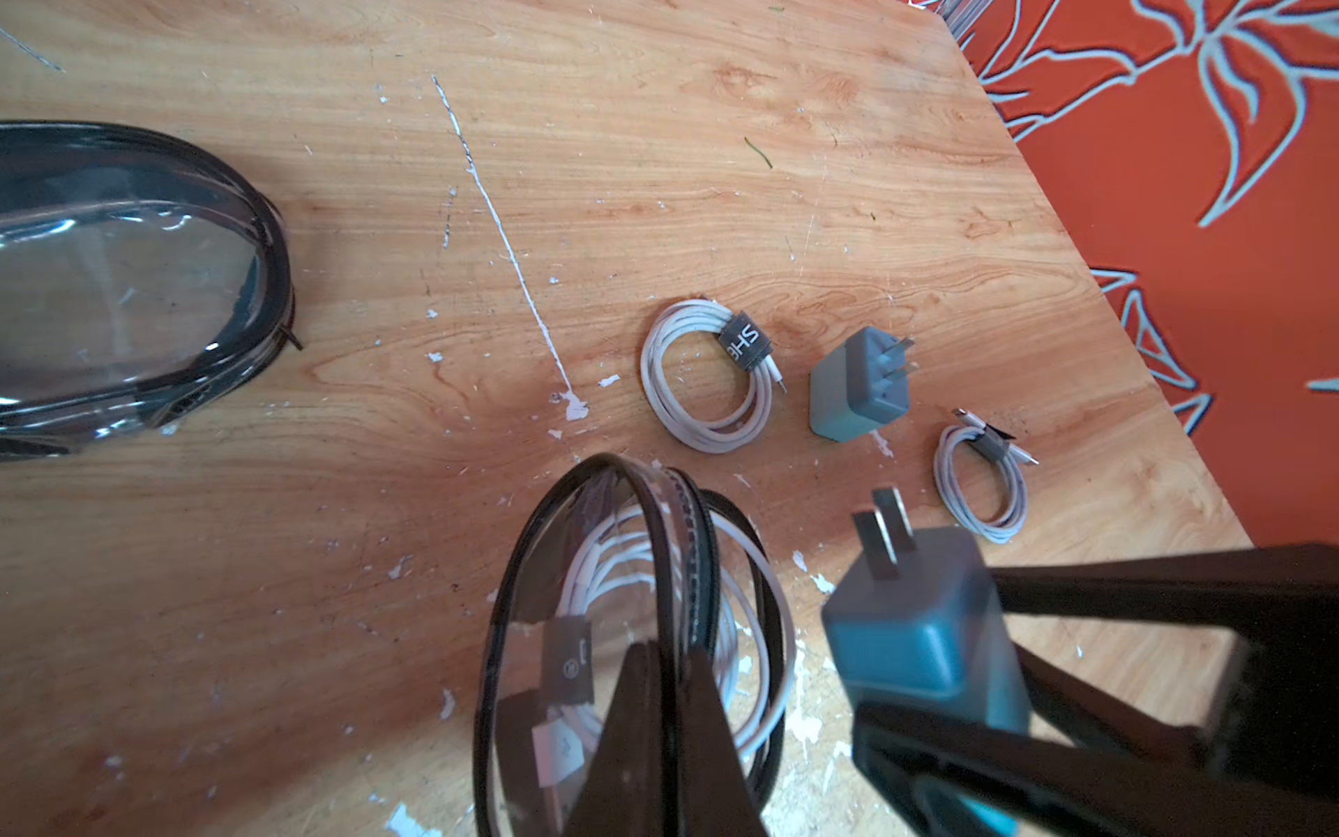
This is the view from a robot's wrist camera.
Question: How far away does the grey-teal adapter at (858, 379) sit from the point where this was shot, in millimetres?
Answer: Maybe 226 millimetres.

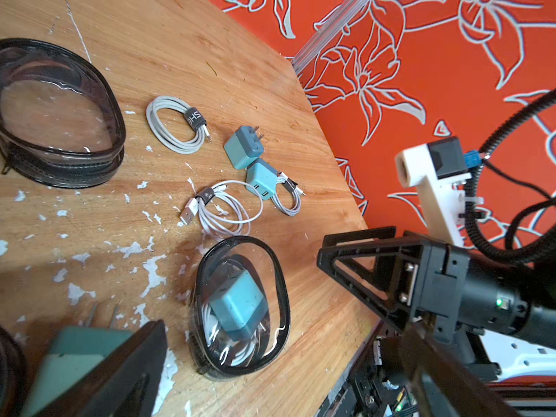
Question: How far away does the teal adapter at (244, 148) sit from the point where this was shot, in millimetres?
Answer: Maybe 319 millimetres.

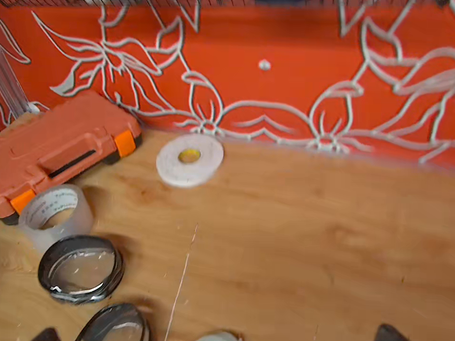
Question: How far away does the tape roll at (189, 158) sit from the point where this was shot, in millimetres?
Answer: Maybe 592 millimetres.

